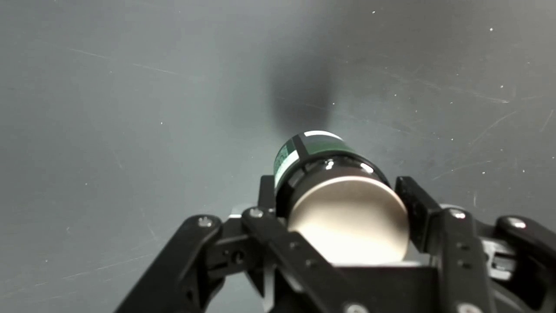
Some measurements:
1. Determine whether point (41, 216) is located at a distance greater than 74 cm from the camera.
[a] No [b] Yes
[a] No
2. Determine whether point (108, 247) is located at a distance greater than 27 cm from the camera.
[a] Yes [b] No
[a] Yes
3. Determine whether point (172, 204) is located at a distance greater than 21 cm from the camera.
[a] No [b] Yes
[b] Yes
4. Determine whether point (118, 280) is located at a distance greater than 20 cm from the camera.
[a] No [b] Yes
[b] Yes
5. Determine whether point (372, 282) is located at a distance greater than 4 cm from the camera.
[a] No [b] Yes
[b] Yes
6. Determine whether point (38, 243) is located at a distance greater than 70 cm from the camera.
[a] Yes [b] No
[b] No
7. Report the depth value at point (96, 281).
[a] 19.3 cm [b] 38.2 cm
[b] 38.2 cm
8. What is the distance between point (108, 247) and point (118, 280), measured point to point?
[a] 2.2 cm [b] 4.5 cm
[b] 4.5 cm
